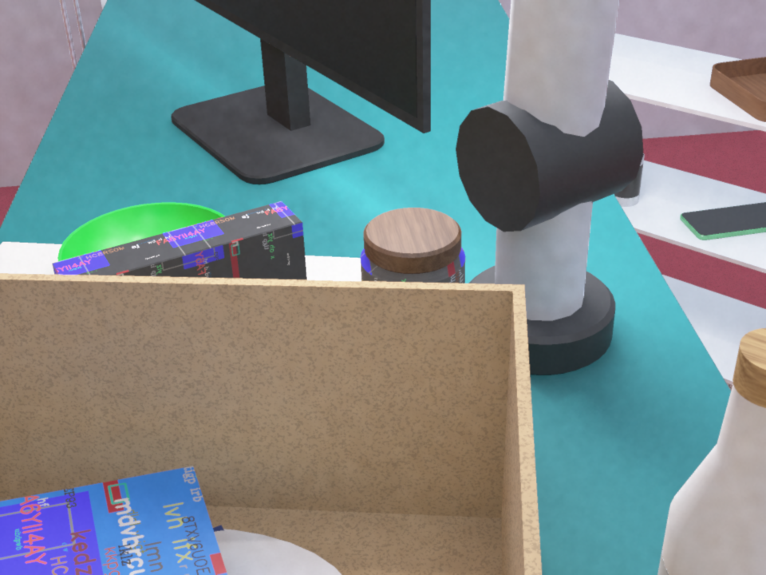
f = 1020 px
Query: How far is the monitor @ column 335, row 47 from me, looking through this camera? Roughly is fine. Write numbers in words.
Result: Ninety-four centimetres.
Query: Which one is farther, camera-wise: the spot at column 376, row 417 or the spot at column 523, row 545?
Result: The spot at column 376, row 417.
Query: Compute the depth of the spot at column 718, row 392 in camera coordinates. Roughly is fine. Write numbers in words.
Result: Seventy-three centimetres.
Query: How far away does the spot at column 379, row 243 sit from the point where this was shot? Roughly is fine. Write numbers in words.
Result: Sixty-three centimetres.
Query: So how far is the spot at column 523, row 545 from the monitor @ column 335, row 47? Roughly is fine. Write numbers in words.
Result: Sixty-five centimetres.
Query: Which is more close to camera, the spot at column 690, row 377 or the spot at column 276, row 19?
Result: The spot at column 690, row 377.
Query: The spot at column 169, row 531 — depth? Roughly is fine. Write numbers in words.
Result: Fifty-three centimetres.
